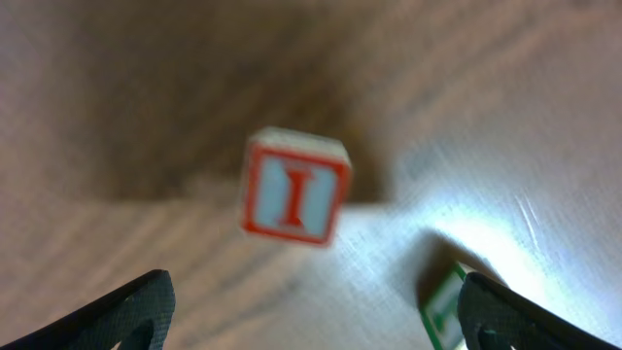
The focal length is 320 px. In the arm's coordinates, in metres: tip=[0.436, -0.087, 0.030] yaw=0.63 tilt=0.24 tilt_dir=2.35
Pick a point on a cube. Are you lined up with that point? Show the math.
Cube: pixel (298, 169)
Spot straight below the gripper: (314, 235)
Error right in the image ≈ -0.004 m
Error up in the image ≈ 0.035 m
Image right, in the arm's axes = (cos(yaw), sin(yaw)) = (cos(0.63), sin(0.63)) = (0.808, 0.589)
Image up, in the arm's axes = (-sin(yaw), cos(yaw)) = (-0.589, 0.808)
Move = error right × image right + error up × image up = -0.004 × (0.808, 0.589) + 0.035 × (-0.589, 0.808) = (-0.024, 0.026) m
Goal = tip + move = (0.436, -0.087) + (-0.024, 0.026) = (0.412, -0.061) m
Distance to move = √((-0.024)² + 0.026²) = 0.035 m
Lined up (within 0.02 m)? 0.035 ≥ 0.02, so no
